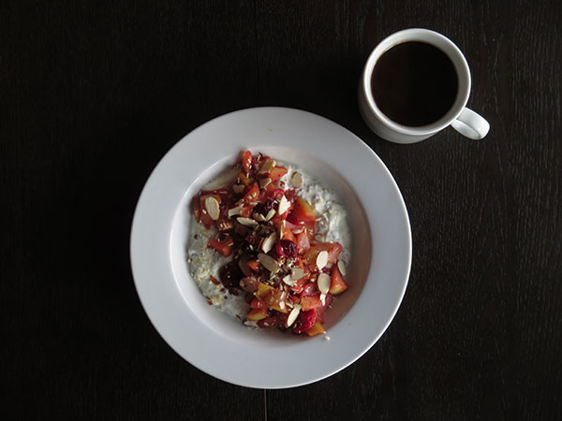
Guess how far the black coffee is from the lens. Use centimeters. Say it as you would aloud.
Sixty-seven centimetres.
width of the white coffee mug, in centimeters? Say it as you would aloud.
Ten centimetres.
Tell me the distance from the viewpoint to the white coffee mug. Use centimeters. Say it as you would aloud.
Sixty-six centimetres.
Any idea how wide the white plate is, in centimeters? Say it as you would aloud.
Twenty-four centimetres.
Give me the width of the mug handle, please. Use centimeters. Say it as you would aloud.
Three centimetres.
Tell me the width of the black coffee in the real world. Use centimeters. Say it as you would aloud.
Seven centimetres.
